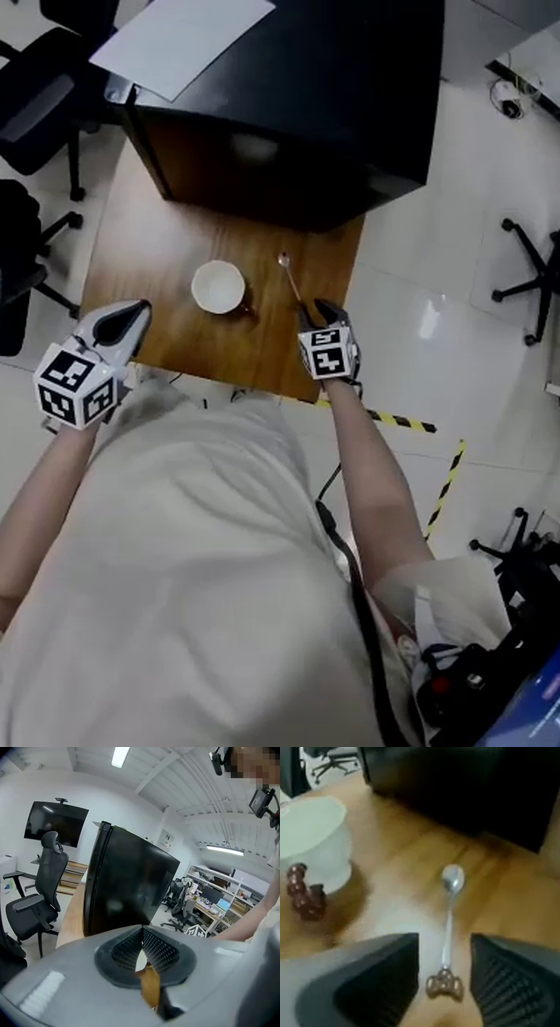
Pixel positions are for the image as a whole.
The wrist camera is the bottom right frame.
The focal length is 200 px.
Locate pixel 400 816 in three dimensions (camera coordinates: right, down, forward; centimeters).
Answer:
(-3.4, -11.7, 32.8)

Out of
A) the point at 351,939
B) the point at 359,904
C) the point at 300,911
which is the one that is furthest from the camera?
the point at 359,904

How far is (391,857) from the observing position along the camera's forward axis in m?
0.270

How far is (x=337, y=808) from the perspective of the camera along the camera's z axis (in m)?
0.206

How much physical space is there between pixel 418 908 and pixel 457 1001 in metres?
0.097

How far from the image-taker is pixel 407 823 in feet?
1.029

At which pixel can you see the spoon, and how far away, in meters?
(451, 907), 0.213 meters

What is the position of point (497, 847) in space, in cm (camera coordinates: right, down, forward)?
(10.5, -5.1, 26.0)

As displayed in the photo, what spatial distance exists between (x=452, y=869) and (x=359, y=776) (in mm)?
405

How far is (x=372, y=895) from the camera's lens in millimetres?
237

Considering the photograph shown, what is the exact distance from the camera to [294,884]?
0.160 m

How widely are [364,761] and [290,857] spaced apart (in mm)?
278

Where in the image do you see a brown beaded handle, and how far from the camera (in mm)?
(303, 893), 163 mm

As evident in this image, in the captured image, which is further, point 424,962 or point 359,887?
point 359,887

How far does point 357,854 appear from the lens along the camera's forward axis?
0.282 meters

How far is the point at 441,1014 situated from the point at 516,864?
0.185m

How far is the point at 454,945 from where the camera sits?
192 millimetres

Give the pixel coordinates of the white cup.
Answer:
(307,839)

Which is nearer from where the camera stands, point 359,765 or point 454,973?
point 454,973

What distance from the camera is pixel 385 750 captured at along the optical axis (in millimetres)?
280
